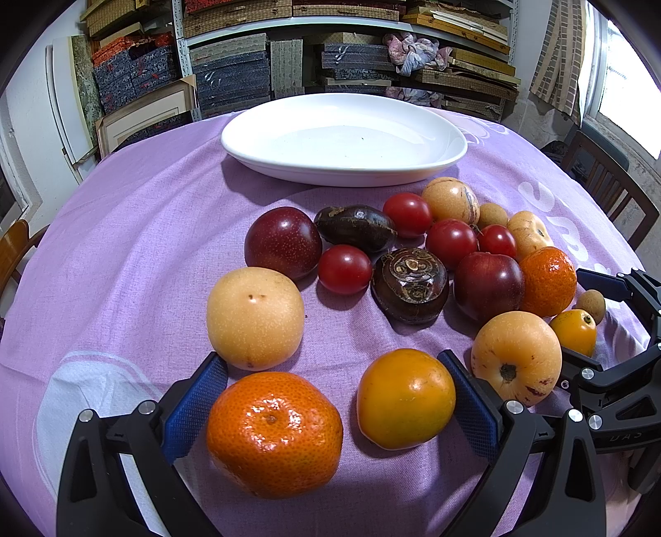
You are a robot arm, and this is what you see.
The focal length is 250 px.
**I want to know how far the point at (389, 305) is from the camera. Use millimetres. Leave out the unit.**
118

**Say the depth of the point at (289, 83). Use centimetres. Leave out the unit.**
102

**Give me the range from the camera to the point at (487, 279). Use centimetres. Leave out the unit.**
11

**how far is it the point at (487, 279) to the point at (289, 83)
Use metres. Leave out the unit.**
1.40

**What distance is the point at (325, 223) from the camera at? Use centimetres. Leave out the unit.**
13

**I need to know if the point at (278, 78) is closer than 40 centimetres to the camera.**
no

